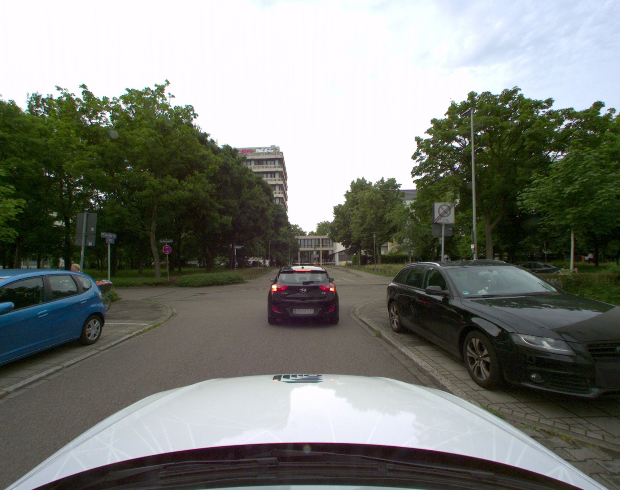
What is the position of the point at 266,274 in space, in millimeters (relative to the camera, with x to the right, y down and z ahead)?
(-4890, 3218, 32554)

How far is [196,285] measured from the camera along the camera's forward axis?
2056 centimetres

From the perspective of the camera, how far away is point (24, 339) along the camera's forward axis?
4249mm

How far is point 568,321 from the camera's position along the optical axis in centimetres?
308

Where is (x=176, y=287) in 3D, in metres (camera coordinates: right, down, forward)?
(-9.45, 2.97, 20.51)

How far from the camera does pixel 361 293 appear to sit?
14421mm

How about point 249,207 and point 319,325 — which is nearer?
point 319,325

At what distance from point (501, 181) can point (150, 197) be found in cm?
2418

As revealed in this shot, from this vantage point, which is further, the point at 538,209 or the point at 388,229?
the point at 388,229

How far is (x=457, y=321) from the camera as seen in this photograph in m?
3.96

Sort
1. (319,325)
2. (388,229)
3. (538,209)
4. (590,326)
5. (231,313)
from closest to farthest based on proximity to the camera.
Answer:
1. (590,326)
2. (319,325)
3. (231,313)
4. (538,209)
5. (388,229)

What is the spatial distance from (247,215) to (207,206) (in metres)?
3.56

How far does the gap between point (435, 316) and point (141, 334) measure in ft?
20.7

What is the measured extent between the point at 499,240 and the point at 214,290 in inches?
1021

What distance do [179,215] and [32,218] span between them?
11543 millimetres

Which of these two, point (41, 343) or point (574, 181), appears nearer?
point (41, 343)

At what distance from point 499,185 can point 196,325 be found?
22128 mm

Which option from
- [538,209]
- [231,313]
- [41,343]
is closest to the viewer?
[41,343]

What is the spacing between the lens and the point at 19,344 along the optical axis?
4154 millimetres

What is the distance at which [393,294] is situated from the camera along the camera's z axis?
20.7 feet

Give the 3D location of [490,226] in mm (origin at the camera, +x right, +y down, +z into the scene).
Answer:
(13498, -1298, 23593)

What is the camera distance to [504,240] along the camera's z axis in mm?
28446

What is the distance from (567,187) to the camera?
1287cm
